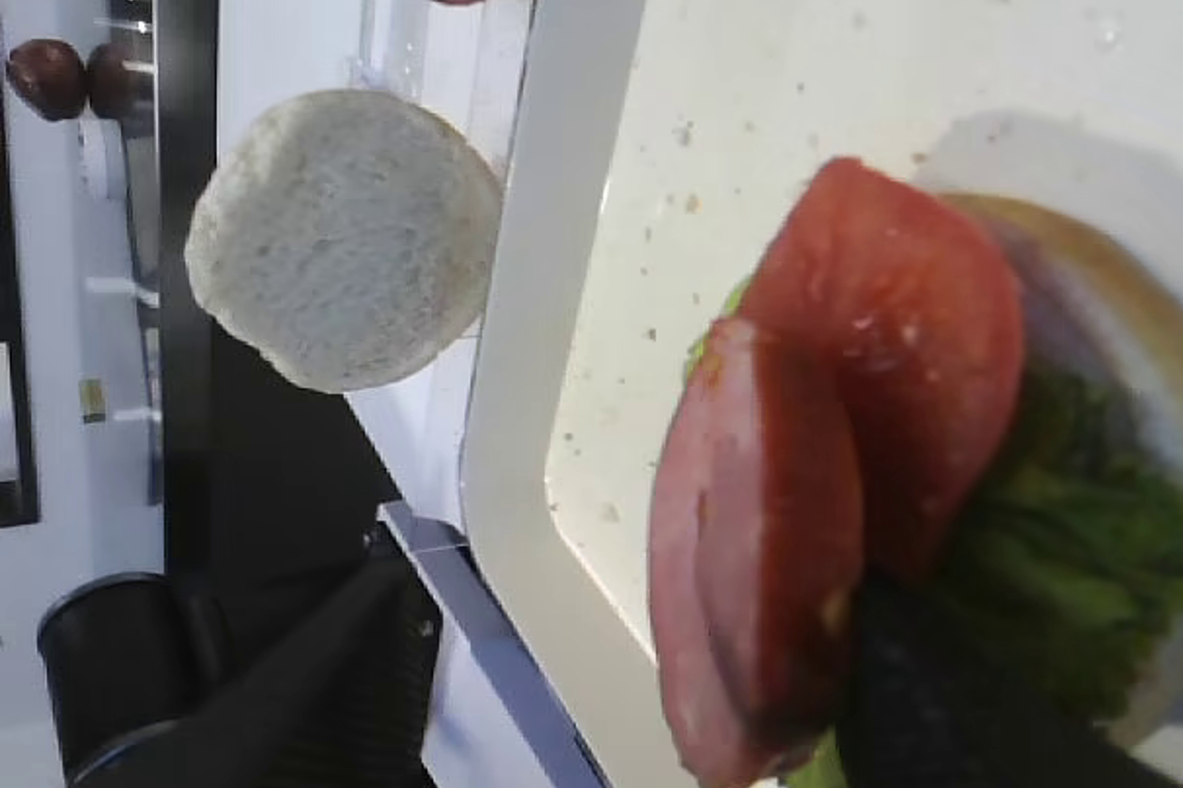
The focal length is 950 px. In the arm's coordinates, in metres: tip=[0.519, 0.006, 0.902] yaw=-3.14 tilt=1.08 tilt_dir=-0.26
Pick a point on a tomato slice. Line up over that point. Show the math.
Tomato slice: pixel (918, 324)
Spot straight below the gripper: (685, 622)
Gap right in the image ≈ 0.007 m
Gap up in the image ≈ 0.038 m
Image right, in the arm's axes = (cos(yaw), sin(yaw)) = (cos(-3.14), sin(-3.14)) = (-1.000, -0.002)
Image up, in the arm's axes = (-sin(yaw), cos(yaw)) = (0.002, -1.000)
Move = gap right · image right + gap up · image up = 0.007 · (-1.000, -0.002) + 0.038 · (0.002, -1.000) = (-0.007, -0.038) m
Target = tip + move = (0.519, 0.006) + (-0.007, -0.038) = (0.512, -0.032) m
Distance to move = √((-0.007)² + (-0.038)²) = 0.039 m
Already lined up (within 0.02 m)? 0.039 ≥ 0.02, so no
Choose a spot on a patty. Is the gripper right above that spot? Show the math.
Patty: pixel (752, 541)
Spot straight below the gripper: (685, 622)
Gap right in the image ≈ 0.014 m
Gap up in the image ≈ 0.015 m
Image right, in the arm's axes = (cos(yaw), sin(yaw)) = (cos(-3.14), sin(-3.14)) = (-1.000, -0.002)
Image up, in the arm's axes = (-sin(yaw), cos(yaw)) = (0.002, -1.000)
Move = gap right · image right + gap up · image up = 0.014 · (-1.000, -0.002) + 0.015 · (0.002, -1.000) = (-0.014, -0.015) m
Target = tip + move = (0.519, 0.006) + (-0.014, -0.015) = (0.505, -0.009) m
Distance to move = √((-0.014)² + (-0.015)²) = 0.021 m
Lined up (within 0.02 m)? 0.021 ≥ 0.02, so no
